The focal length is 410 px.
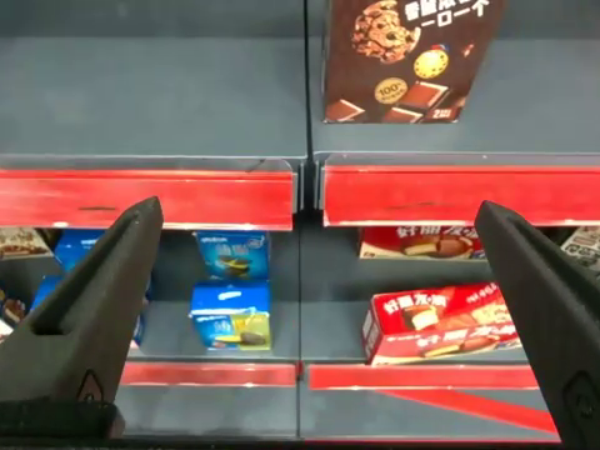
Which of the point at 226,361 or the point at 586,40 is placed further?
the point at 226,361

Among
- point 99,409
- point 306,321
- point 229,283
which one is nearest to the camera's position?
point 99,409

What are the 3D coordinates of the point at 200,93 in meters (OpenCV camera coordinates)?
(-0.076, -0.100, 0.309)

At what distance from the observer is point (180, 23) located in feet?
1.181

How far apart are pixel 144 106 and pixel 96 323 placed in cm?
25.3

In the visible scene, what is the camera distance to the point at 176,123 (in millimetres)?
290

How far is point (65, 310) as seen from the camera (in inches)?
3.19

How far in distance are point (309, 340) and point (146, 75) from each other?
409mm

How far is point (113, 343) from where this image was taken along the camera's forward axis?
3.46 inches

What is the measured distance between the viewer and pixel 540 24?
349mm

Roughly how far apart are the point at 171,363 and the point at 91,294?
0.515m

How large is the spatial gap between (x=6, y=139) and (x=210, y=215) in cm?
14.6

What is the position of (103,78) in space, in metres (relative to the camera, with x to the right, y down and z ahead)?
(-0.153, -0.114, 0.313)

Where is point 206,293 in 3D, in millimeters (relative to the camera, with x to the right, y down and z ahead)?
(-113, 82, 489)

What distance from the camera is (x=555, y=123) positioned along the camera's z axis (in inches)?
11.05

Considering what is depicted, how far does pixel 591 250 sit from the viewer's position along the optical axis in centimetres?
59.6

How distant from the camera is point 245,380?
57.3cm

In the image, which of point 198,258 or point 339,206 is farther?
point 198,258

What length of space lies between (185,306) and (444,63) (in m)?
0.475

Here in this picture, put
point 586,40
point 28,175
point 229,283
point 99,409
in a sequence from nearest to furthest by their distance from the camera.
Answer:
1. point 99,409
2. point 28,175
3. point 586,40
4. point 229,283

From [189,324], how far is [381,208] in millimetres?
395

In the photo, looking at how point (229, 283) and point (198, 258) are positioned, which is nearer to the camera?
point (229, 283)

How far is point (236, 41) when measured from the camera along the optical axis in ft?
1.142
